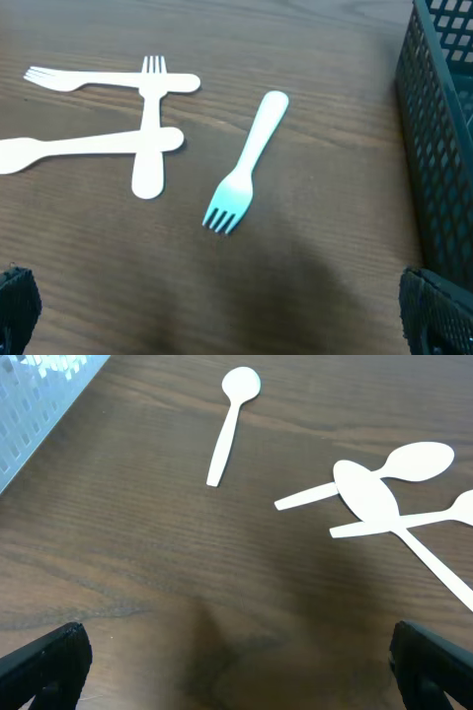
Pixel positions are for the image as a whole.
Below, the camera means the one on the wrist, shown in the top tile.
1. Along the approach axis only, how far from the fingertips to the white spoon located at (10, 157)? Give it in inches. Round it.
7 inches
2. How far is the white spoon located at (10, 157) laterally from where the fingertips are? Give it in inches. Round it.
left 6 inches
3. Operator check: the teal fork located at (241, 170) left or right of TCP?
right
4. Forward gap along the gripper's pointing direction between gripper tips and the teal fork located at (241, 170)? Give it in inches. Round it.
7 inches
